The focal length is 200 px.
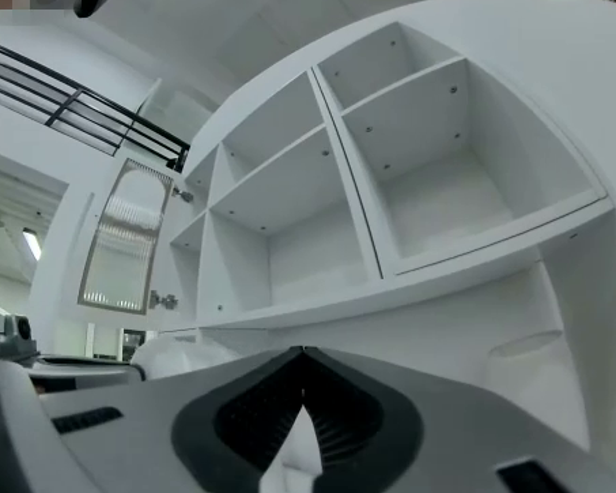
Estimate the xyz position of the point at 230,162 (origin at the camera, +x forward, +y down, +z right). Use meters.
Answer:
(0.705, -0.312, -0.286)

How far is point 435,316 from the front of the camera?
1.259 ft

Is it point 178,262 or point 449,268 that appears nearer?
point 449,268

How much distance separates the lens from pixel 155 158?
2142mm

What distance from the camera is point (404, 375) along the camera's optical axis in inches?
2.80

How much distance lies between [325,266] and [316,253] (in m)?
0.05

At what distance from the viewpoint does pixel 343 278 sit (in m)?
0.52

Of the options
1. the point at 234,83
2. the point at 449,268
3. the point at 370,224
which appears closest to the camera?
the point at 449,268

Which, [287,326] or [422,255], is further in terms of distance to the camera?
[287,326]

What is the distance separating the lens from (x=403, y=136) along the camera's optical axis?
400 mm

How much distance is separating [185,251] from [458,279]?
843mm

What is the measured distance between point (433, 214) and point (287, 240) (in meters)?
0.43

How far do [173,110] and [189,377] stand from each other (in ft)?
16.01

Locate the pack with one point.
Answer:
[176,354]

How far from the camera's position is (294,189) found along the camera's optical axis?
1.744ft

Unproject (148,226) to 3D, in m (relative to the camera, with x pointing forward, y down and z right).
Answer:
(0.635, -0.075, -0.579)

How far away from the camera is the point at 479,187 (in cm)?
39.1

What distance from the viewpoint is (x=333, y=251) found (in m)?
0.56
